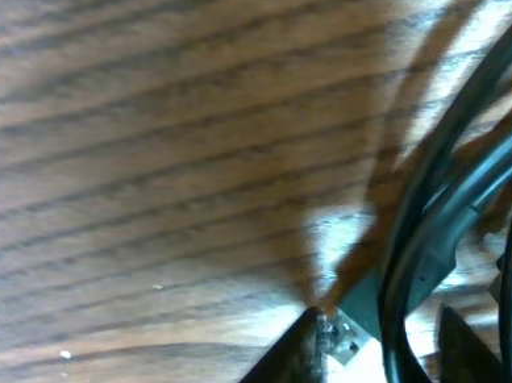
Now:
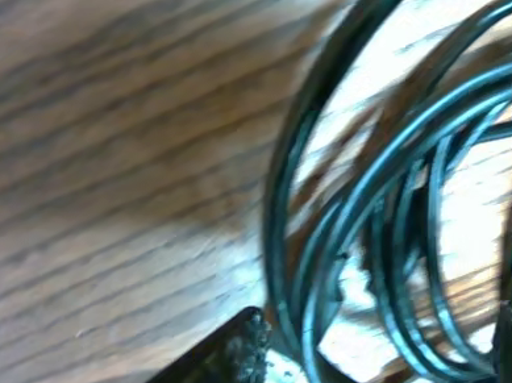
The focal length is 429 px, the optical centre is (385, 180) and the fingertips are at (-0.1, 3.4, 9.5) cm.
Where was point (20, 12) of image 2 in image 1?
out of view
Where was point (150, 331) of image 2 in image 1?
[234, 300]
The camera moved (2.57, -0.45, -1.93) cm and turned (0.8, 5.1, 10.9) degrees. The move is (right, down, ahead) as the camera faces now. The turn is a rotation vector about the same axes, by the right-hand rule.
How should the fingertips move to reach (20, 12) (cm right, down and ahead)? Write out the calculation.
Match in image 1: out of view, so can't triangulate
Depth ≈ 8.3 cm
Right of the camera = (x - centre x) × depth / focal length = (20 - 385) × 8.3 / 429 = -7.1 cm
Down from the camera = (y - centre y) × depth / focal length = (12 - 180) × 8.3 / 429 = -3.3 cm
From the fingertips = (right, down, depth) - fingertips = (-7.1, -3.3, 8.3) - (-0.1, 3.4, 9.5) = (-7.0, -6.7, -1.2) cm
Between the fingers? no
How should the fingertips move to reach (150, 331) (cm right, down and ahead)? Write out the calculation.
Match in image 1: (234, 300)
Lens distortion: small
Corrected for the turn = (234, 300) rotated by (-0.8, -5.1, -10.9) degrees = (216, 342)
Disparity in x = 216 - 150 = 66 px
Pixels from centre = 216 - 385 = -169 px
Depth = (focal length × move right - pixels from centre × move ahead) / disparity = (429 × 2.57 - (-169) × (-1.93)) / 66 = (1102.53 - 326.17) / 66 = 776.36 / 66 = 11.8 cm
Right of the camera = (x - centre x) × depth / focal length = (150 - 385) × 11.8 / 429 = -6.5 cm
Down from the camera = (y - centre y) × depth / focal length = (331 - 180) × 11.8 / 429 = 4.2 cm
From the fingertips = (right, down, depth) - fingertips = (-6.5, 4.2, 11.8) - (-0.1, 3.4, 9.5) = (-6.4, 0.8, 2.3) cm
Between the fingers? no
